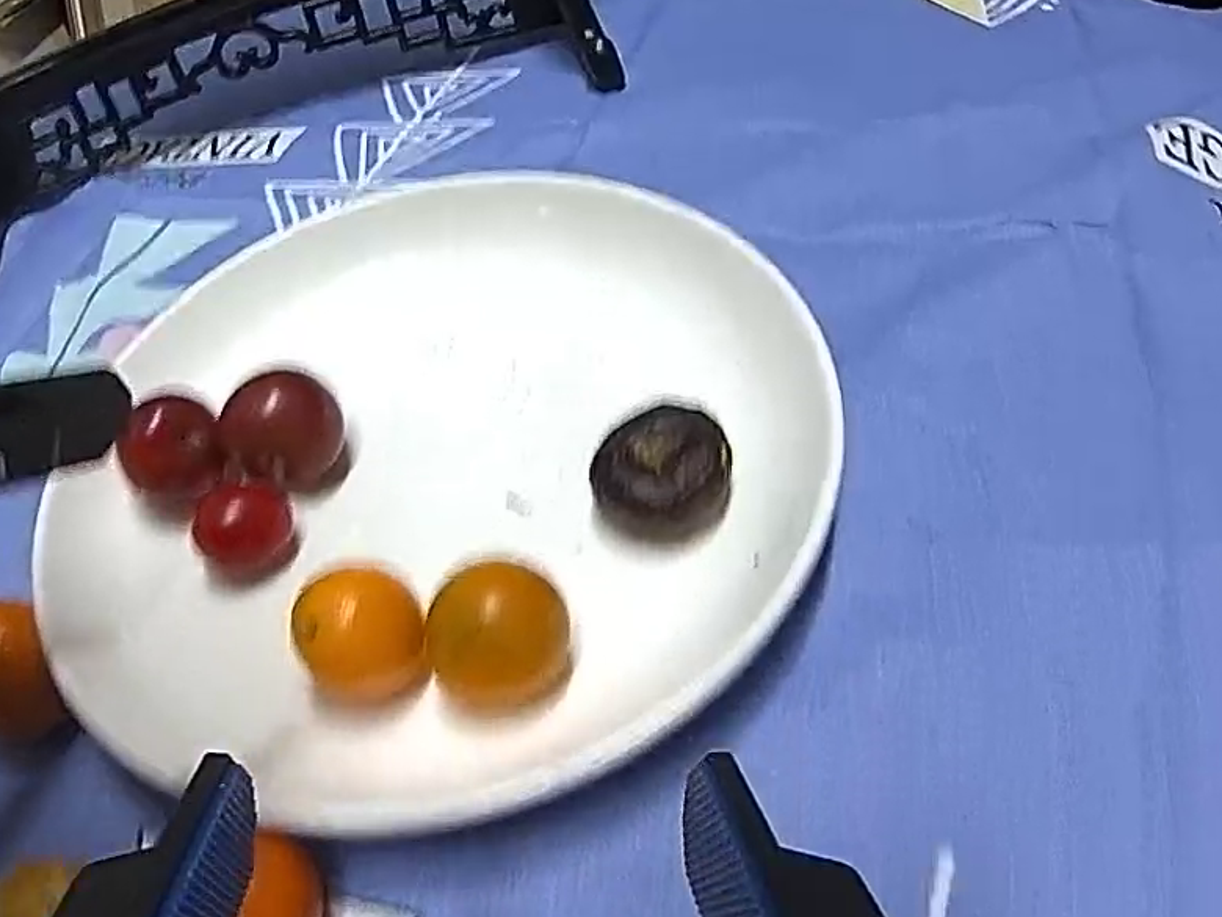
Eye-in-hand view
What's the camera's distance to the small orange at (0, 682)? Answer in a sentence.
It's roughly 10.4 inches from the lens.
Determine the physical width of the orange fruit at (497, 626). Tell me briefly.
About 1.4 inches, judging by the image.
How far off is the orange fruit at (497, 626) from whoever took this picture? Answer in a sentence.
The orange fruit at (497, 626) sits about 9.1 inches away.
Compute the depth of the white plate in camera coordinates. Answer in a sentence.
That's 13.8 inches.
